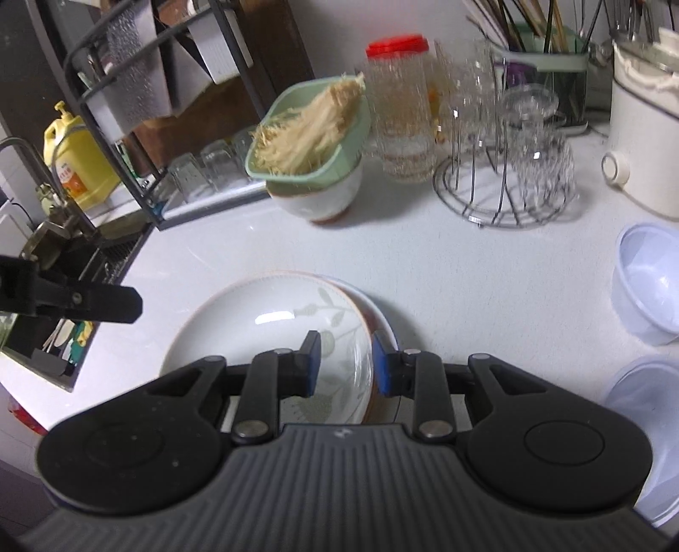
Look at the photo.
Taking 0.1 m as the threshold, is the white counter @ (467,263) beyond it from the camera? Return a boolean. True
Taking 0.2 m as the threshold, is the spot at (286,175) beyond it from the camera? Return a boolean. True
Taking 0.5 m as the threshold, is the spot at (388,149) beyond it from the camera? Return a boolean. False
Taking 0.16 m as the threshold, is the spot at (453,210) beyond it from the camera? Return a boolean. True
